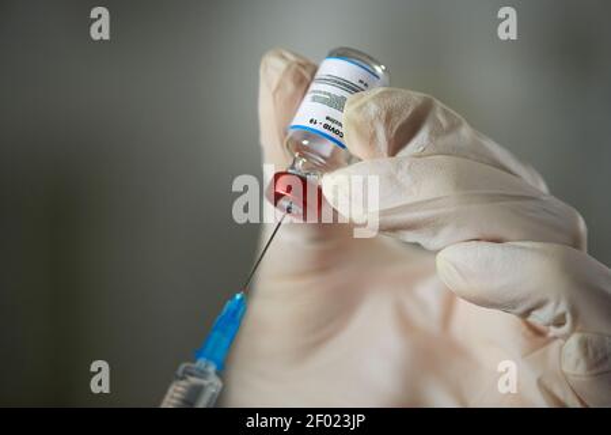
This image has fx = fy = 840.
> How far off is the surface at 183,60 from whoever took this picture?
0.229m.
> Is the vial label located more distant from the camera compared to the surface at 121,4?
Nope.
> In this photo, does the red vial cap lie less than 0.3m from the point the shot was taken from?
Yep.
> Measured from the camera, is the syringe farther than the needle?
Nope.
> I want to know how far the syringe barrel is from the camera.
0.180m.
> Of the surface at 299,328 and the vaccine vial at 322,129, which is a longer way from the camera?
The surface at 299,328.
> Compute the depth of the surface at 485,295 in camera coordinates.
0.185m.
> Now find how far the syringe barrel at 193,386 is from the red vial cap at 296,195.
0.048m.
